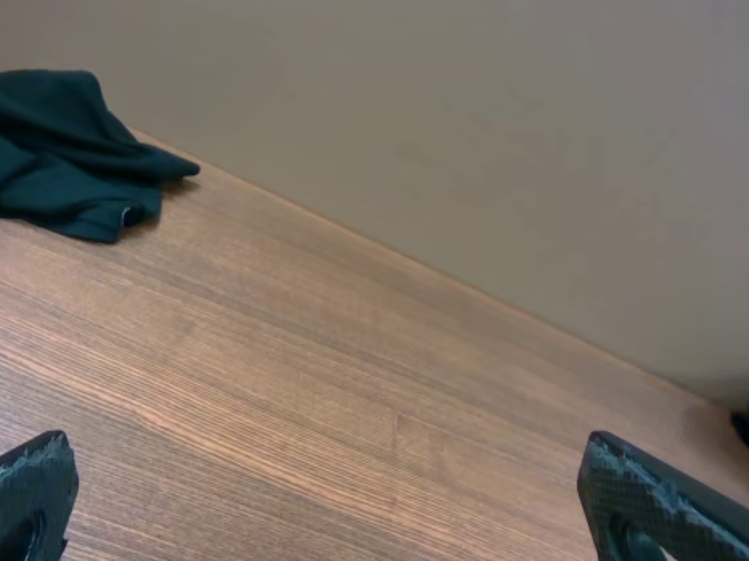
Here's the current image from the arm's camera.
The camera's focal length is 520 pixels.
so is the dark cloth seen at (7, 145) left of the tool tip or what
Answer yes or no.
yes
what's the forward distance to the dark cloth seen at (7, 145) from the fingertips along the gripper's axis
(in centimetres)
~32.4 centimetres
